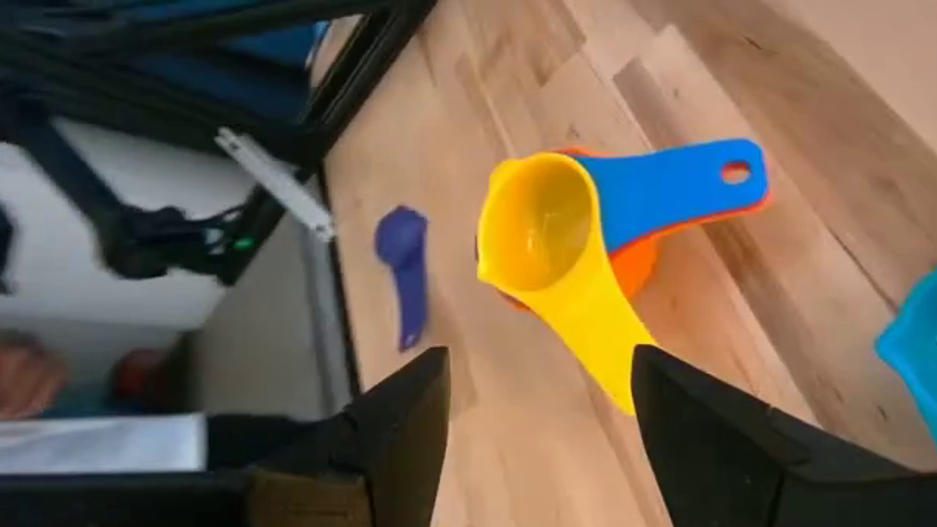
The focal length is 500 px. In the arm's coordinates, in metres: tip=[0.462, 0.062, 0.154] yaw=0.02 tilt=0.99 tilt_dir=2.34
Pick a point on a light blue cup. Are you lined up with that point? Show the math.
Light blue cup: at (931, 343)
Going straight down, the gripper lands at: (787, 400)
Gap right in the image ≈ 0.053 m
Gap up in the image ≈ 0.015 m
Image right, in the arm's axes = (cos(yaw), sin(yaw)) = (cos(0.02), sin(0.02)) = (1.000, 0.020)
Image up, in the arm's axes = (-sin(yaw), cos(yaw)) = (-0.020, 1.000)
Move = gap right · image right + gap up · image up = 0.053 · (1.000, 0.020) + 0.015 · (-0.020, 1.000) = (0.053, 0.016) m
Target = tip + move = (0.462, 0.062) + (0.053, 0.016) = (0.515, 0.078) m
Length of the move = √(0.053² + 0.016²) = 0.055 m
Lined up (within 0.02 m)? 0.055 ≥ 0.02, so no
